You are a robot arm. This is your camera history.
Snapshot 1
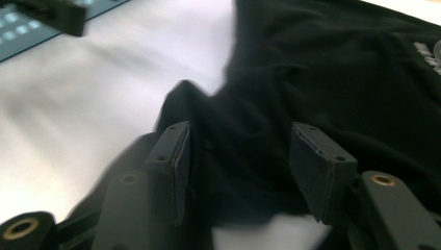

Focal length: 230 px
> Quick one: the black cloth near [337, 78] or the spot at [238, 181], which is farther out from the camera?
the black cloth near [337, 78]
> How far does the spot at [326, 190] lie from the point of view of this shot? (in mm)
74 mm
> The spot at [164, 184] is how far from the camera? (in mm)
69 mm
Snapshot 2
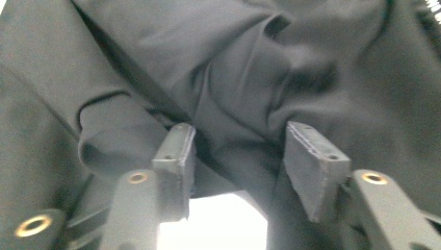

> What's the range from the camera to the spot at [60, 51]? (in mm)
127 mm
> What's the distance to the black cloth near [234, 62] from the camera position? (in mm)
107 mm
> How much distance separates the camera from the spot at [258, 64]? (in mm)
104 mm
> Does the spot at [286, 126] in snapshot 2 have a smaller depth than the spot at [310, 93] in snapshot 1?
yes
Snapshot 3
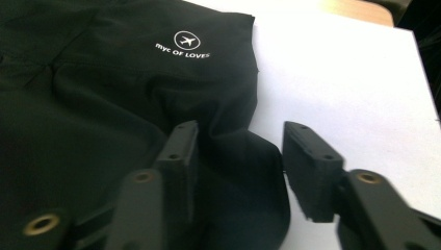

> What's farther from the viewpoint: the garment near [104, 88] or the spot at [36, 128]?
the garment near [104, 88]
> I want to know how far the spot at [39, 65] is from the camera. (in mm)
170 mm
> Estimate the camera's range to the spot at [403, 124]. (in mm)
174 mm
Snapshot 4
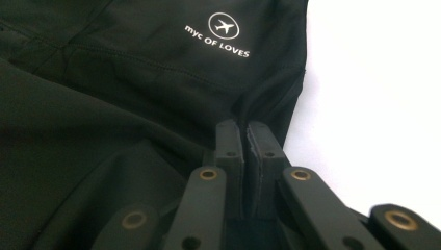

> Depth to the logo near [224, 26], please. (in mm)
173 mm
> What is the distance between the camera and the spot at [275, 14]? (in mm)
177 mm
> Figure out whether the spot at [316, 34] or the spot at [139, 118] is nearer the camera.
the spot at [139, 118]
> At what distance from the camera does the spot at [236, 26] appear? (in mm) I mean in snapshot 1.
265 mm
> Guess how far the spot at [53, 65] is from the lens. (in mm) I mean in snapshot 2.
127 mm
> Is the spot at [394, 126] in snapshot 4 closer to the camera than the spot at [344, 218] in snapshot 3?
no
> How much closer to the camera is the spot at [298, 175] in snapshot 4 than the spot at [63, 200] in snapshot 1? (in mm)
95 mm
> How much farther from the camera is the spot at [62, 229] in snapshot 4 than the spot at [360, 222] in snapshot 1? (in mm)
29 mm
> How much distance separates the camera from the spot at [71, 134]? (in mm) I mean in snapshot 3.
130 mm
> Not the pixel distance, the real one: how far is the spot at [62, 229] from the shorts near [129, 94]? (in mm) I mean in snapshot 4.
85 mm
